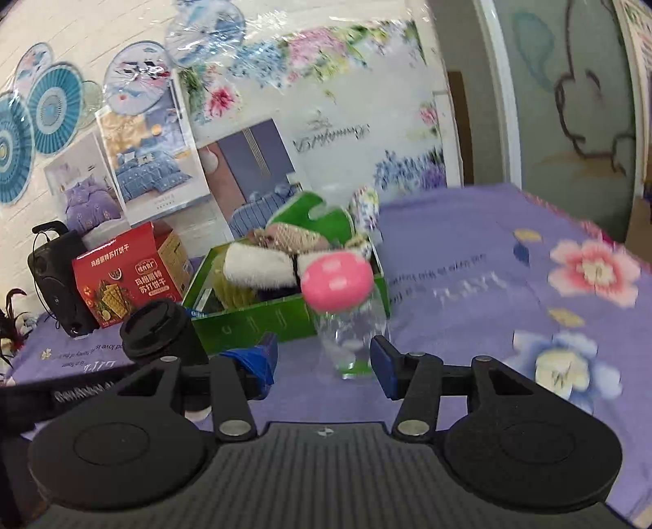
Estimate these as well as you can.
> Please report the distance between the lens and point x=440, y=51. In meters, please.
0.480 m
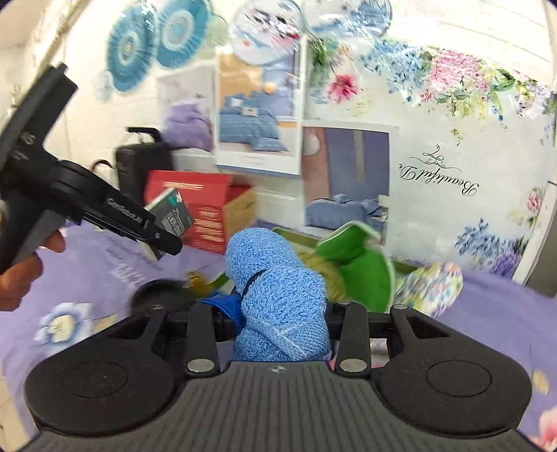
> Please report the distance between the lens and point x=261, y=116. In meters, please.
0.473 m
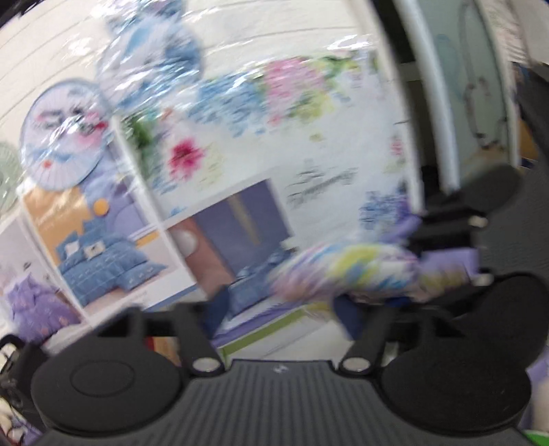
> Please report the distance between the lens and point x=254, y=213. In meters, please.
0.364 m
